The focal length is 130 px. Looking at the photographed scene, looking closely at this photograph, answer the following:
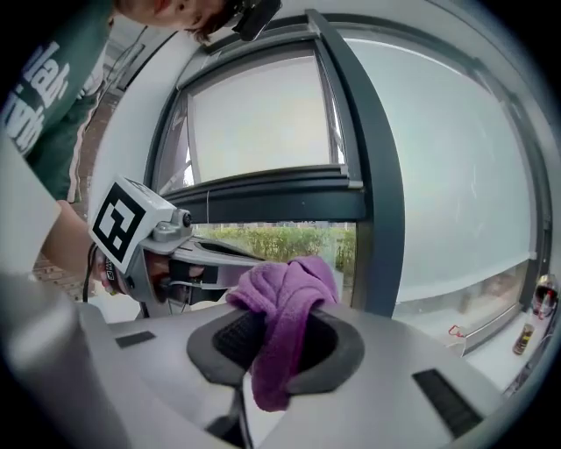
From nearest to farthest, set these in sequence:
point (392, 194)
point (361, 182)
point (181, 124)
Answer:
point (392, 194) < point (361, 182) < point (181, 124)

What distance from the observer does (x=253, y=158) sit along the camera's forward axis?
21.48 inches

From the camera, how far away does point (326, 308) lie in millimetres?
74

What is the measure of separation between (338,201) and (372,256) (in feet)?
0.442

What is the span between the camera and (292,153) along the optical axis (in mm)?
503

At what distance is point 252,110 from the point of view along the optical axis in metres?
0.511

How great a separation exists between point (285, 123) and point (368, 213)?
51.8 cm

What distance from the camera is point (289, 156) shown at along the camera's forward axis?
50.7 cm

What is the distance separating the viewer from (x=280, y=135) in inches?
19.75

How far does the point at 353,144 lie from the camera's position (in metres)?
0.250

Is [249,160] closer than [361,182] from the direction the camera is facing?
No

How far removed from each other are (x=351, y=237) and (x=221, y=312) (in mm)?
364

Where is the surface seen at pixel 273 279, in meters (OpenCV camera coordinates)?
(-0.005, 0.036, 0.090)

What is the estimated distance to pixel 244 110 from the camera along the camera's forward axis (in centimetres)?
52.1

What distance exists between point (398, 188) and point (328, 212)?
0.156 meters

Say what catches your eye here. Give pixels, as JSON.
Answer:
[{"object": "cloth", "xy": [285, 325]}]

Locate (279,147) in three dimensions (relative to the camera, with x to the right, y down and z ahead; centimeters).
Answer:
(-0.7, -34.1, 51.2)

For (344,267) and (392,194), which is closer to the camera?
(392,194)
